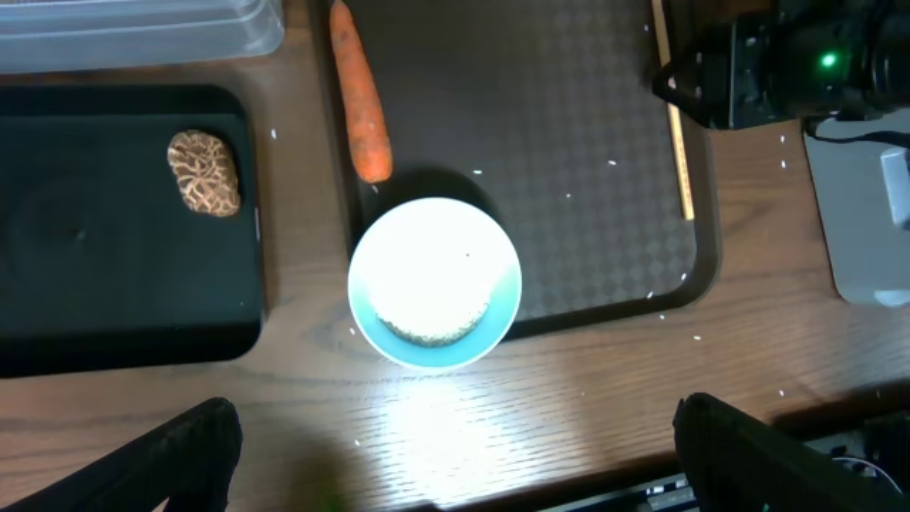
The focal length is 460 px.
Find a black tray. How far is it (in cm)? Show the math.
Location: (84, 283)
Endpoints: (132, 86), (132, 366)
Apparent span = 366 - 86 = 280 px
Physical span: about 20.5 cm
Depth = focal length * physical span / apparent span = 460 * 20.5 / 280 = 33.7 cm
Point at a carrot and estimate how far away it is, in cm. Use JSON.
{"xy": [361, 100], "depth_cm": 33.0}
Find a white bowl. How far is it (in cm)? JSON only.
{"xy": [434, 282], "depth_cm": 35.6}
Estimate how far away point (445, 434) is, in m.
0.375
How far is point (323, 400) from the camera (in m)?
0.360
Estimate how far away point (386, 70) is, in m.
0.353
